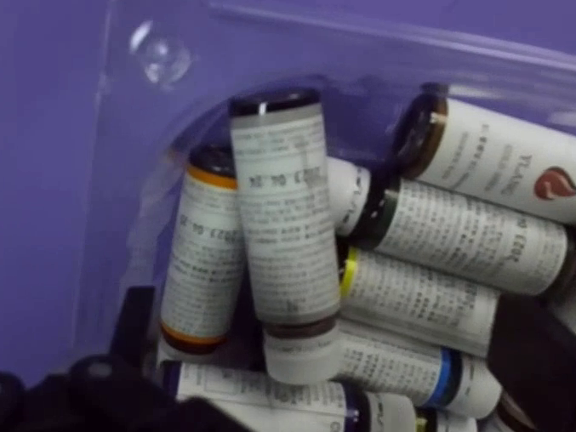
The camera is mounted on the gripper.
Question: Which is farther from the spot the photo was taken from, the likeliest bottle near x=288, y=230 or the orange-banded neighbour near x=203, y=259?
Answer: the orange-banded neighbour

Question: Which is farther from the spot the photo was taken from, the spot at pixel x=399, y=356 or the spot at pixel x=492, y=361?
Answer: the spot at pixel x=399, y=356

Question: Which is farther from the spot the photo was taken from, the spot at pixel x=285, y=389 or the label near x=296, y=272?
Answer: the spot at pixel x=285, y=389

